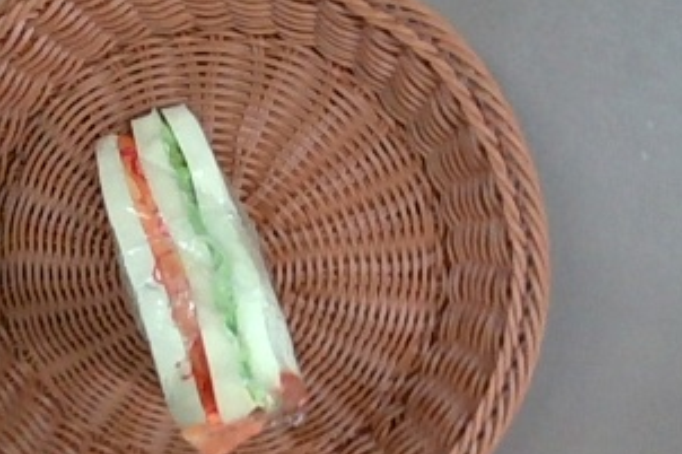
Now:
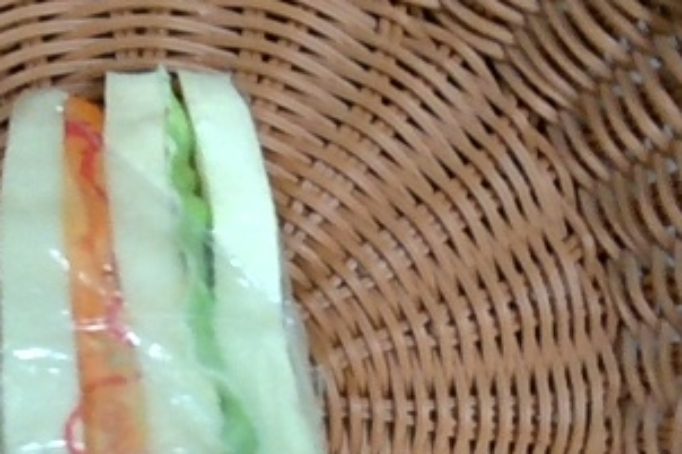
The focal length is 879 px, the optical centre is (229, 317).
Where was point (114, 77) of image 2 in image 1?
[134, 122]
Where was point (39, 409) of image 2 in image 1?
[141, 270]
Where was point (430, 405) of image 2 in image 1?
[335, 225]
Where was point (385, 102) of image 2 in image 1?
[266, 86]
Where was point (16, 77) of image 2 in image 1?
[92, 131]
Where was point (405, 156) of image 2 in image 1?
[283, 109]
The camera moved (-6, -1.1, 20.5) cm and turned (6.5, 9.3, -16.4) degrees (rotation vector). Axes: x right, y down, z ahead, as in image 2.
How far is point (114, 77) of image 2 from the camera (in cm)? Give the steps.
Match in image 1: (134, 122)
Lens distortion: small
Without the rotation = (134, 122) rotated by (-6.5, -9.3, 16.4) degrees = (37, 180)
Parallax in y = 180 - 77 = 103 px
Pixels from centre = 180 - 317 = -137 px
Depth = (focal length × move down - pixels from centre × move ahead) / parallax = (879 × (-1.1) - (-137) × 20.5) / 103 = (-966.9 - (-2808.5)) / 103 = 1841.6 / 103 = 17.9 cm
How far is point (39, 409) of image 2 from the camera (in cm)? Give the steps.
Match in image 1: (141, 270)
Lens distortion: small
Without the rotation = (141, 270) rotated by (-6.5, -9.3, 16.4) degrees = (-2, 324)
Parallax in y = 324 - 409 = -85 px
Pixels from centre = 324 - 317 = 7 px
Depth = (focal length × move down - pixels from centre × move ahead) / parallax = (879 × (-1.1) - 7 × 20.5) / (-85) = (-966.9 - 143.5) / (-85) = -1110.4 / (-85) = 13.1 cm
